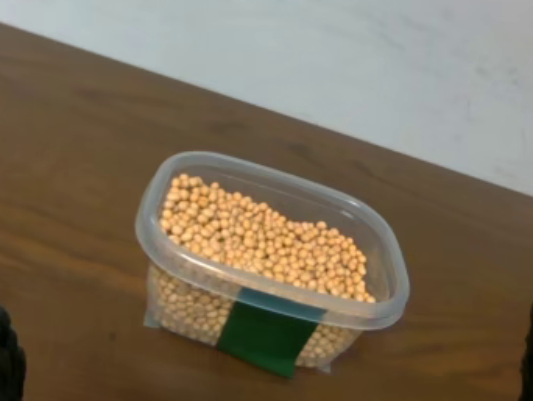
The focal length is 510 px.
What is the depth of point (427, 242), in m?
0.475
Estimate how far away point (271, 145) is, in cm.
54.2
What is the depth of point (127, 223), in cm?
36.5
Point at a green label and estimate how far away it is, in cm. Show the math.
Pixel: (271, 336)
Edge pixels: (228, 319), (300, 350)
Size in the image = sqrt((300 - 228)**2 + (350 - 319)**2) = 78 px
Actual size ~ 4.5 cm
Depth = focal length * actual size / size in the image = 510 * 4.5 / 78 = 29.4 cm
